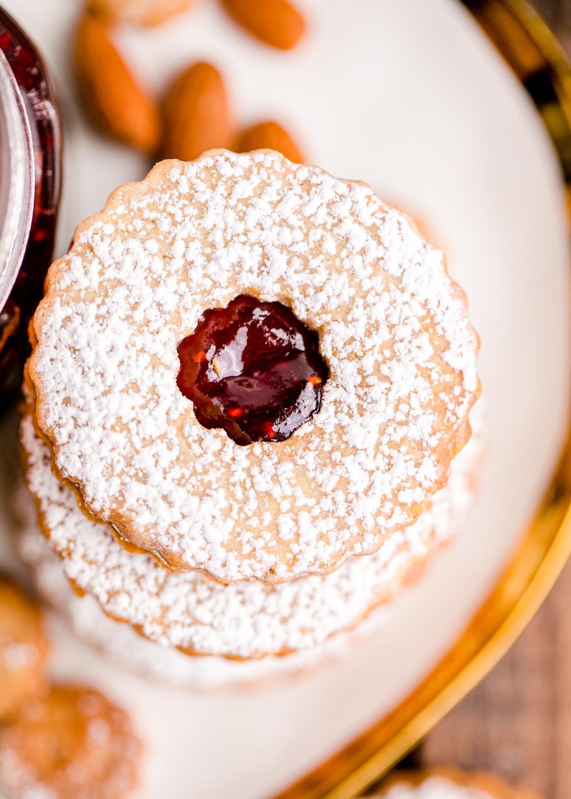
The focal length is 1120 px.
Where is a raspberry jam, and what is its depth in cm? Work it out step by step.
Pixel: (252, 371)
Edges: (192, 334), (316, 411)
Span in pixels = √((316 − 192)² + (411 − 334)²) = 146 px
Real span ≈ 2.0 cm
Depth = focal length × real span ÷ span in pixels = 1120 × 2.0 ÷ 146 = 15.3 cm
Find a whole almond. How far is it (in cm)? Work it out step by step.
Pixel: (113, 89)
Edges: (80, 22), (150, 154)
Span in pixels = √((150 − 80)² + (154 − 22)²) = 149 px
Real span ≈ 2.6 cm
Depth = focal length × real span ÷ span in pixels = 1120 × 2.6 ÷ 149 = 19.5 cm
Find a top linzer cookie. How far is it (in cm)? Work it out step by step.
Pixel: (253, 367)
Edges: (45, 294), (465, 441)
Span in pixels = √((465 − 45)² + (441 − 294)²) = 445 px
Real span ≈ 5.9 cm
Depth = focal length × real span ÷ span in pixels = 1120 × 5.9 ÷ 445 = 14.8 cm
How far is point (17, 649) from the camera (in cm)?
19.2
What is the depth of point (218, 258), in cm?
14.9
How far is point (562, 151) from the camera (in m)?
0.215
